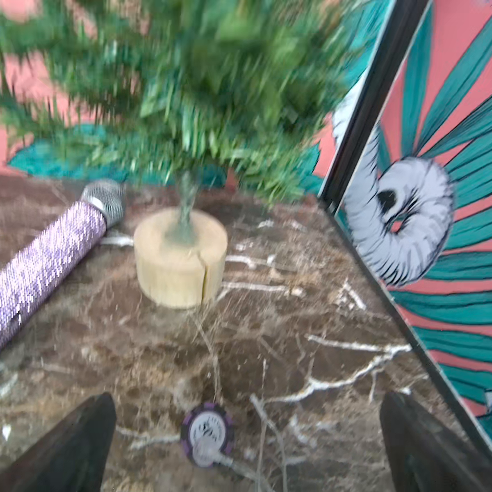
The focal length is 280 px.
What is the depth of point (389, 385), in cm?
26.2
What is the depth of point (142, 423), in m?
0.206
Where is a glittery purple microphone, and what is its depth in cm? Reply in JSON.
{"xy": [10, 289], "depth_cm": 22.6}
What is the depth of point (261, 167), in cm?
18.0
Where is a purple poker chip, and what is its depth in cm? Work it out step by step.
Position in the image: (206, 430)
Endpoints: (182, 445), (232, 425)
Size in the image = √((232 - 182)² + (445 - 425)²) = 54 px
Physical size ≈ 3.9 cm
Depth = focal length · physical size / size in the image = 280 · 3.9 / 54 = 20.2 cm
